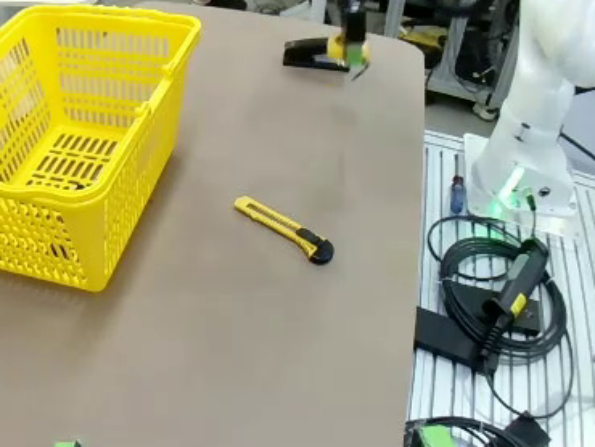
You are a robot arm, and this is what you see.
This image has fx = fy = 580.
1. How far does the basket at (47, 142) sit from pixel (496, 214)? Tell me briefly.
Around 29.5 in, point to point.
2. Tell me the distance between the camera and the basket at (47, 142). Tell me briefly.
The depth is 30.6 in.
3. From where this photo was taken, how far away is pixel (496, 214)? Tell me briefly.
That's 39.4 in.
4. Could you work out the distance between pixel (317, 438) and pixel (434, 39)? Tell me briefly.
It's about 98.3 in.
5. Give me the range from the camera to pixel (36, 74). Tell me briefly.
Depth: 28.8 in.
